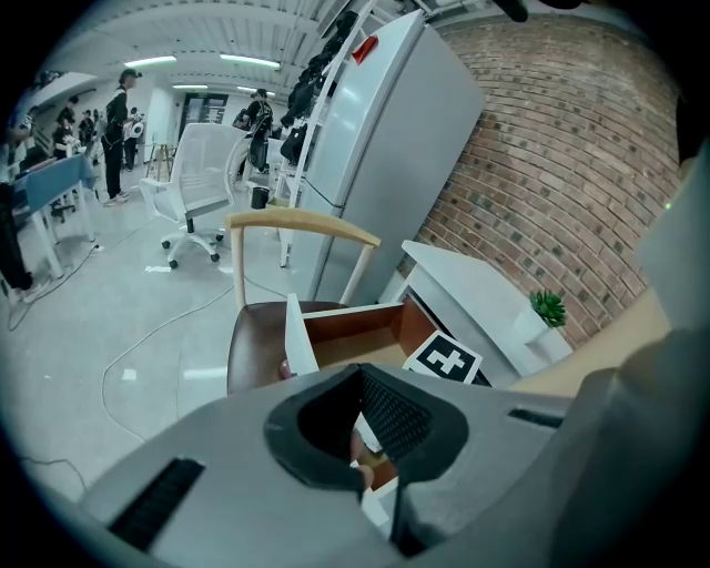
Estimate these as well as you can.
[request] Distance of the spot at pixel (x=426, y=347) from the lens?
a) 9.3 cm b) 16.9 cm c) 55.5 cm d) 30.6 cm
[reply] b
[request] Tell me the depth offset from the spot at pixel (x=439, y=332) to the spot at pixel (x=243, y=174).
a) 137.8 cm b) 212.6 cm
[reply] b
[request] hey which is further back, the spot at pixel (x=373, y=206) or the spot at pixel (x=351, y=280)
a) the spot at pixel (x=351, y=280) b) the spot at pixel (x=373, y=206)
[reply] b
[request] In this photo, does the spot at pixel (x=302, y=321) lie less than 10 cm from the point the shot was taken from?
a) Yes b) No
[reply] b
[request] Please tell me the depth of the spot at pixel (x=480, y=237) as seen from the camera.
a) 95.3 cm b) 133.5 cm c) 68.0 cm
[reply] c
